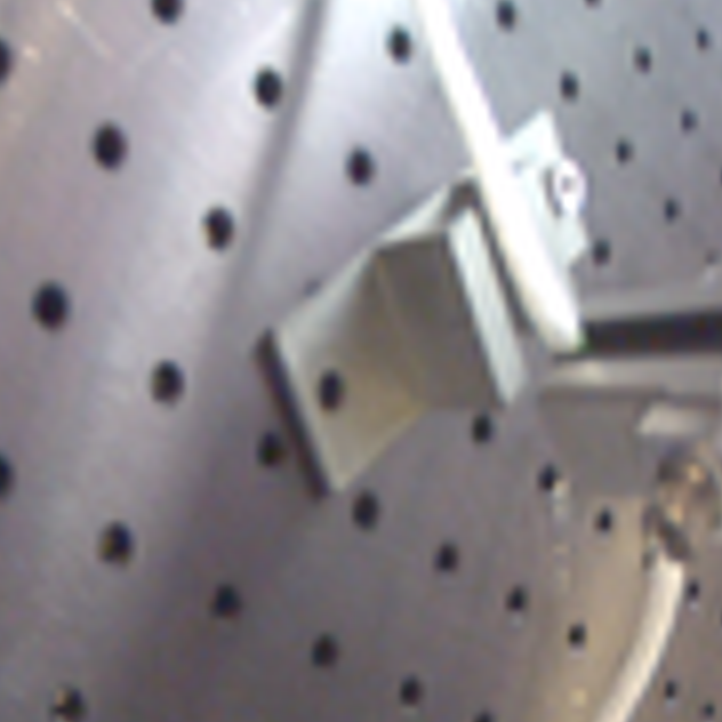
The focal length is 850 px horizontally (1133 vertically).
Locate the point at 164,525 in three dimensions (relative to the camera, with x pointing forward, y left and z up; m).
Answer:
(0.161, 0.038, -0.024)

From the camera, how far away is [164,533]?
0.528 ft

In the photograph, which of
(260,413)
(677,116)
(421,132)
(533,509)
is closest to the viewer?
(260,413)

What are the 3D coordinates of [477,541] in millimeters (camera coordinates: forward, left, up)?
(204, -28, -33)

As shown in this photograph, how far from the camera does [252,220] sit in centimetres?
17.0

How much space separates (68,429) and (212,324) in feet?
0.108

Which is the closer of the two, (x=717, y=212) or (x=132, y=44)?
(x=132, y=44)

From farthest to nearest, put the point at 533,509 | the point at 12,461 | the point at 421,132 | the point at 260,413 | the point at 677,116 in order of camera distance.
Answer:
the point at 677,116, the point at 533,509, the point at 421,132, the point at 260,413, the point at 12,461

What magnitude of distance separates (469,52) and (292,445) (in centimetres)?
8.5

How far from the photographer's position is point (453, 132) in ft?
0.650

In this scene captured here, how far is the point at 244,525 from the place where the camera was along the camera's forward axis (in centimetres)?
17.0

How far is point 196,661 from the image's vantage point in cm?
16.4

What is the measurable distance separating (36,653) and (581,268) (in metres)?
0.157

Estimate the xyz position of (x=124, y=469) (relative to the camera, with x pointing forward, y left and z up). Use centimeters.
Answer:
(15.6, 4.5, -1.5)

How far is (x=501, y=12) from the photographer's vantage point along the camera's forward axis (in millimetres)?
210

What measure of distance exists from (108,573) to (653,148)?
0.587 feet

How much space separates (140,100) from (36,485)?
58 millimetres

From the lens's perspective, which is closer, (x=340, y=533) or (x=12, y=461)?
(x=12, y=461)

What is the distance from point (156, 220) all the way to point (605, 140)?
0.429 feet

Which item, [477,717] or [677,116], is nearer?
[477,717]

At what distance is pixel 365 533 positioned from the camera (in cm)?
18.6

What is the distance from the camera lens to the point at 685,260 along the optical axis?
0.249 metres

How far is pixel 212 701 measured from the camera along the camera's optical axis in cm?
16.6
